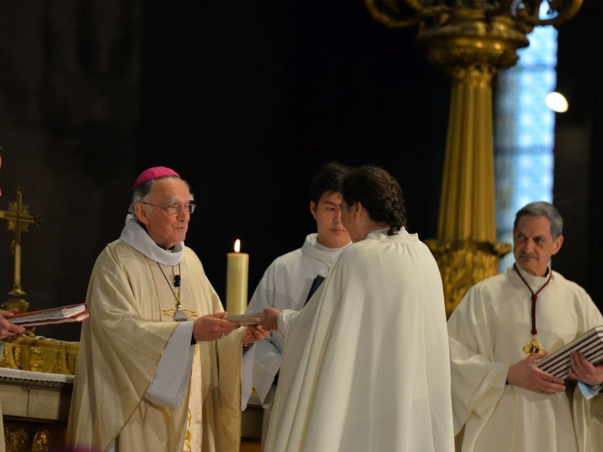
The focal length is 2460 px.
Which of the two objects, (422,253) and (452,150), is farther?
(452,150)

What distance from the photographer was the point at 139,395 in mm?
11167

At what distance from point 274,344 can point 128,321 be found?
1.97 m

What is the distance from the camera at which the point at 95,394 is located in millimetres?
11239

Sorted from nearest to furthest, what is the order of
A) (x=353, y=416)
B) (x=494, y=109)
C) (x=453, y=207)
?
(x=353, y=416)
(x=453, y=207)
(x=494, y=109)

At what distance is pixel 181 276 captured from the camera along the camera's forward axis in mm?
12136

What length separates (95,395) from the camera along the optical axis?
1124 cm

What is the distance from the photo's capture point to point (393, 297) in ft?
34.1

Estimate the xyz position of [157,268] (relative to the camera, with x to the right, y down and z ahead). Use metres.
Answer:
(-0.70, 0.21, 11.96)

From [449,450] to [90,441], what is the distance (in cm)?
171

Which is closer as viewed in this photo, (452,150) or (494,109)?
(452,150)

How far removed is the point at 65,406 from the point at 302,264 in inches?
90.5

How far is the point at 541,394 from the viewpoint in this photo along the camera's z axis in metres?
13.1

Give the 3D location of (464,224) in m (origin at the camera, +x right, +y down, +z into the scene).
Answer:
(1.08, -0.01, 16.29)

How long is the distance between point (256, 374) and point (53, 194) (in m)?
3.41

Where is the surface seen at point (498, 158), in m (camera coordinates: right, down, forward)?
(1.57, -0.54, 19.59)

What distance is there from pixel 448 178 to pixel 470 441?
12.1ft

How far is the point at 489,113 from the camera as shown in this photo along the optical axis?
1668 cm

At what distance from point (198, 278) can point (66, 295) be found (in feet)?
11.7

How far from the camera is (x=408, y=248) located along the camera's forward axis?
34.8ft

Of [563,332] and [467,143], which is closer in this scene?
[563,332]

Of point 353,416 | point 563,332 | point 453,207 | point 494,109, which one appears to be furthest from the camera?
point 494,109

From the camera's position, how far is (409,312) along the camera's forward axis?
10.4 metres
